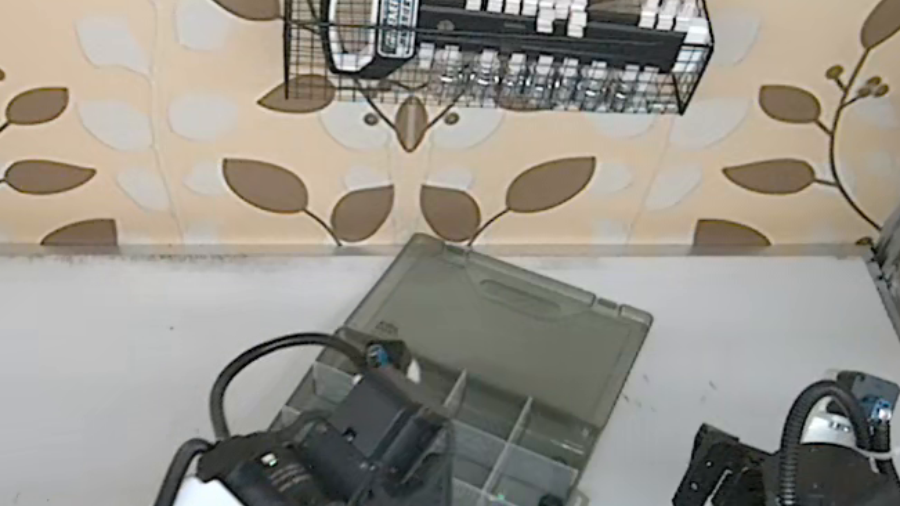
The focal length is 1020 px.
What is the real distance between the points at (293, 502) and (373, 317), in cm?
60.0
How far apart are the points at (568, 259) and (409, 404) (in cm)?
66.8
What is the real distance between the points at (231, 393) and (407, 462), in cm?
16.6
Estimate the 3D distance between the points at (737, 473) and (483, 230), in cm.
61.7
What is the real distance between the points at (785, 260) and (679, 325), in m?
0.180
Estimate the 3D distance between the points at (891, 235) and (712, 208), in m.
0.222
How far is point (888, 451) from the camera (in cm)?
62.3
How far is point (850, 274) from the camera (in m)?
1.213
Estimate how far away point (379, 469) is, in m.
0.609
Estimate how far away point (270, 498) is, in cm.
56.8
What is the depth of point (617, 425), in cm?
107.5
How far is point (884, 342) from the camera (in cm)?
115.3
